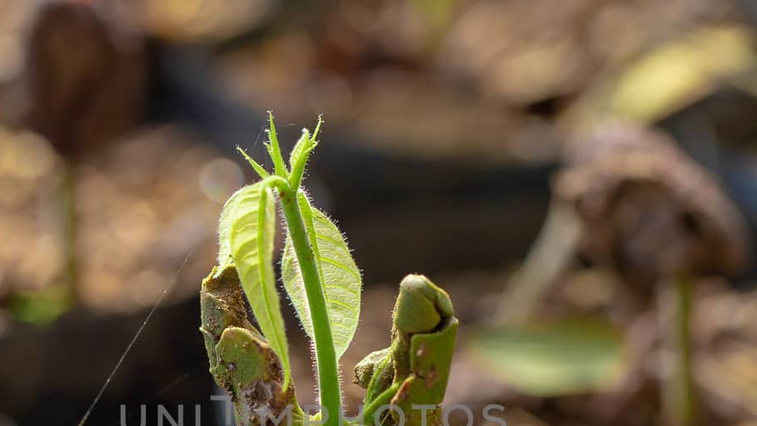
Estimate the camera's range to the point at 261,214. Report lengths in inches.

14.9 inches

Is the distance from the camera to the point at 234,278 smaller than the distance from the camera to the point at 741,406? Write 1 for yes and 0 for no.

1

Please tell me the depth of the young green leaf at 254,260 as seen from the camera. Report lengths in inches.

15.1 inches

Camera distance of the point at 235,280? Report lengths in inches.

15.6 inches

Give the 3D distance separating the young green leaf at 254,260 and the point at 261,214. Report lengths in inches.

0.4 inches

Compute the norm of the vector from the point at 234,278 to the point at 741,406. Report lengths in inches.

8.9 inches

